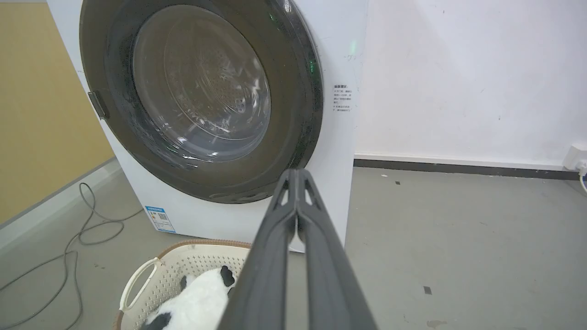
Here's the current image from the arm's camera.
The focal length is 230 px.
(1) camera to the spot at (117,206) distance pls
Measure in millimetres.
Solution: 908 millimetres
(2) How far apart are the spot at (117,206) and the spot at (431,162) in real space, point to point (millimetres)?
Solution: 1318 millimetres
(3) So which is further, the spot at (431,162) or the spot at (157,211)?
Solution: the spot at (431,162)
